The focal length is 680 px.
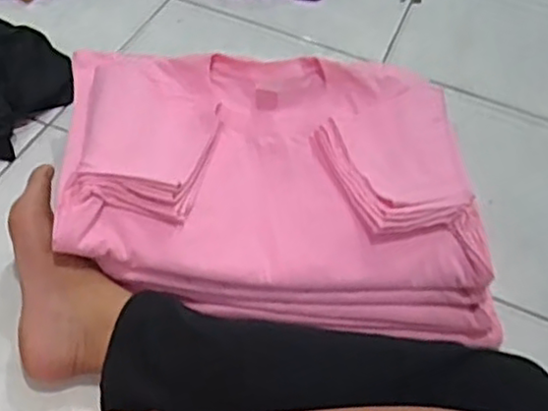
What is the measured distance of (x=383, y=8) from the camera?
1350 mm

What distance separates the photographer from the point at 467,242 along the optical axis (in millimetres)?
784

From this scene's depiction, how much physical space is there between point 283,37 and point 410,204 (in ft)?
1.792

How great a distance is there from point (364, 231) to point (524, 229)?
0.360 meters

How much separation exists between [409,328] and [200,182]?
0.292 m

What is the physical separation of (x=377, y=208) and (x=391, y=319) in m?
0.126

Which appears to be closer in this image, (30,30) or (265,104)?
(265,104)

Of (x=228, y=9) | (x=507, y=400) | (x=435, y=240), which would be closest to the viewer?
(x=507, y=400)

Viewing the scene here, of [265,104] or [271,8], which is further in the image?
[271,8]

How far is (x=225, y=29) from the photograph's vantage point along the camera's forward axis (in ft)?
4.013

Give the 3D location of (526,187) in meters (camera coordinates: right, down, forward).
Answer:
(0.378, -0.028, 1.065)

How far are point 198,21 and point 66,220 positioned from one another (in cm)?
63.2

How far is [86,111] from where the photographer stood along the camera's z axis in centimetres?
82.6

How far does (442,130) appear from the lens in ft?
2.936

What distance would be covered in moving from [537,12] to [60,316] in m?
1.124

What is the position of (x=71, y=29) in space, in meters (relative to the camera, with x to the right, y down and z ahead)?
(-0.350, -0.304, 1.149)

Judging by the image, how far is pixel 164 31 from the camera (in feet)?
3.941

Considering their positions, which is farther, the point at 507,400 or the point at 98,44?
the point at 98,44

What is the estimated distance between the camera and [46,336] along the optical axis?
689mm

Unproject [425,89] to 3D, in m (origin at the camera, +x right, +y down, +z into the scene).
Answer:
(0.201, -0.155, 0.931)

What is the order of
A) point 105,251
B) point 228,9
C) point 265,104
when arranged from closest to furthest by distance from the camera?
point 105,251, point 265,104, point 228,9

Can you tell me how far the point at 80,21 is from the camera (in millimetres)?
1170

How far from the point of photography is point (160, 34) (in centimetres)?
119.6
